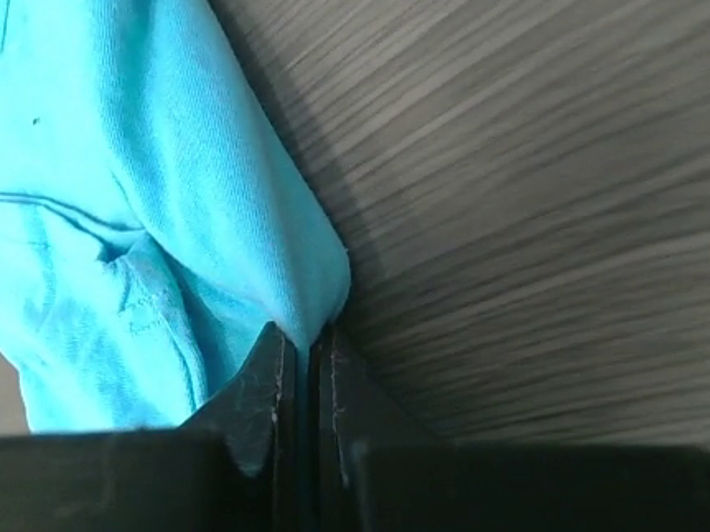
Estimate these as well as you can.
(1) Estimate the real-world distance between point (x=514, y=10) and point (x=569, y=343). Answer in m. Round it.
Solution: Roughly 0.06m.
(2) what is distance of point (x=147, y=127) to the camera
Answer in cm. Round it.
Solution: Looks like 14cm.
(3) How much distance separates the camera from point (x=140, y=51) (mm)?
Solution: Around 144mm.
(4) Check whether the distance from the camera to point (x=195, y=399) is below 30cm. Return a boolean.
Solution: True
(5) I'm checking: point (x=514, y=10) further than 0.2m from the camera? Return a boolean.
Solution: False
